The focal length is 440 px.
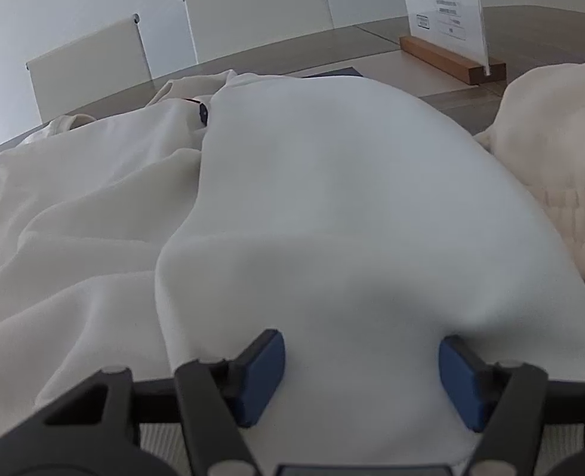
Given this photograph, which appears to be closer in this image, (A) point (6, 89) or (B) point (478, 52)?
(B) point (478, 52)

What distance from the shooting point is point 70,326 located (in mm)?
178

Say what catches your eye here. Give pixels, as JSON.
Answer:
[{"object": "sleeve", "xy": [362, 218]}]

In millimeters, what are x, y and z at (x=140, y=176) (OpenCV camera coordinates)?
(-112, -44, 310)

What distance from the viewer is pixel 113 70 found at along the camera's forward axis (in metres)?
1.153

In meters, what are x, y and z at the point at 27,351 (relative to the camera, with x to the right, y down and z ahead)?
(-0.123, 0.050, 0.173)

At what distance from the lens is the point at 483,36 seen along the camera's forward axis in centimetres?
40.2

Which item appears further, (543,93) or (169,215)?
(169,215)

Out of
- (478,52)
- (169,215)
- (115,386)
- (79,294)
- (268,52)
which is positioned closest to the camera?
(115,386)

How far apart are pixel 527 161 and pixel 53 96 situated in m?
1.351

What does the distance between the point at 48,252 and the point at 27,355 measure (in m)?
0.081

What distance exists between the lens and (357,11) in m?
2.200

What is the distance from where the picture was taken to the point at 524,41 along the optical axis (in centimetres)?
57.1

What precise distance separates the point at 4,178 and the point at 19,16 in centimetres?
236.0

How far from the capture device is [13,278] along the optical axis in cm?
22.6

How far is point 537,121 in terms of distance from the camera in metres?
0.208

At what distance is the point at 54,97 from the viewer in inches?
46.02

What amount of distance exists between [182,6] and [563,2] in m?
2.337
